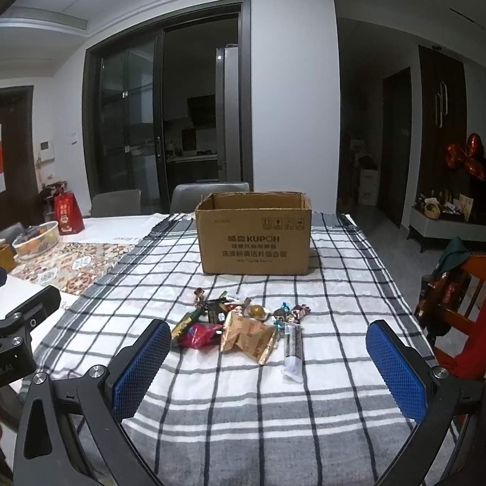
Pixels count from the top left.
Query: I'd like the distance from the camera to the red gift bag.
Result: 77.4 centimetres
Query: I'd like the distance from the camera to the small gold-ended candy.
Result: 39.7 centimetres
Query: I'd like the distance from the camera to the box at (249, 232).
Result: 47.0 centimetres
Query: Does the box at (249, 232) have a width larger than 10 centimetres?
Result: yes
